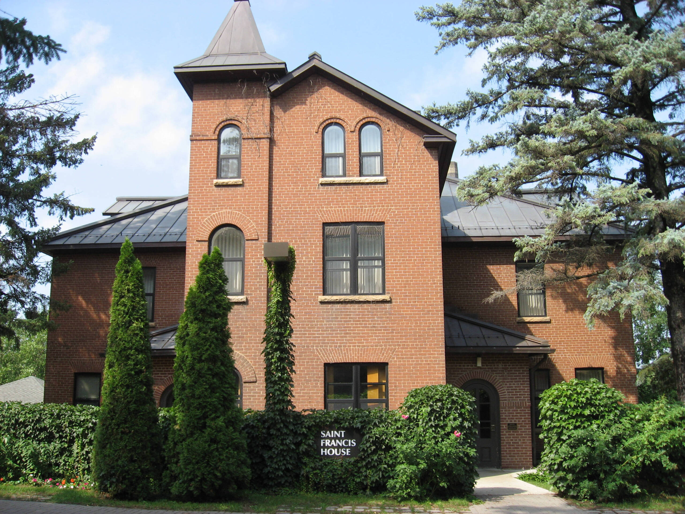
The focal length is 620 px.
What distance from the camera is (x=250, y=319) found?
15695 millimetres

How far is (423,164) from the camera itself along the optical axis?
647 inches

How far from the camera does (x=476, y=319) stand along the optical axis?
61.8ft

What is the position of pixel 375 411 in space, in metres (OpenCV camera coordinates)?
(0.68, 3.21, 12.93)

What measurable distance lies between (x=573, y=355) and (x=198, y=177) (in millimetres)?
12181

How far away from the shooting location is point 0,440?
12781mm

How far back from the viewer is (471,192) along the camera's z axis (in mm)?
16031

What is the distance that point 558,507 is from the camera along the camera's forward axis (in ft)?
37.8

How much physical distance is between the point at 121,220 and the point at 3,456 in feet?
33.4

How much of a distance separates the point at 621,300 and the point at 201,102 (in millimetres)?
11719

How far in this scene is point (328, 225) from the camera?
53.5 feet

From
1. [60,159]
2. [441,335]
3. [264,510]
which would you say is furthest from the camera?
[60,159]

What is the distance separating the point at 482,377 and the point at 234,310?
719 cm

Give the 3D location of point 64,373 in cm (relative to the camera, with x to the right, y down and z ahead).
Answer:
(-859, 360, 1919)

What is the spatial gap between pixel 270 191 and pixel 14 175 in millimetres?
7734

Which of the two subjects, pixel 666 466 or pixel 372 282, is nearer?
pixel 666 466

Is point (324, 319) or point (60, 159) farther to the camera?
point (60, 159)

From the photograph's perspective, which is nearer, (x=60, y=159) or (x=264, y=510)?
(x=264, y=510)

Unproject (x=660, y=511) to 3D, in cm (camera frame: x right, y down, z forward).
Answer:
(574, 458, 1123)

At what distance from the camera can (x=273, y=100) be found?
1680 cm

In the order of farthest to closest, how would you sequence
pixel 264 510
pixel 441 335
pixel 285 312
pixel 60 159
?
1. pixel 60 159
2. pixel 441 335
3. pixel 285 312
4. pixel 264 510

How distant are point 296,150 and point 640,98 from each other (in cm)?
914

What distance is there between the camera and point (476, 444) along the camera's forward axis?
17.0 meters
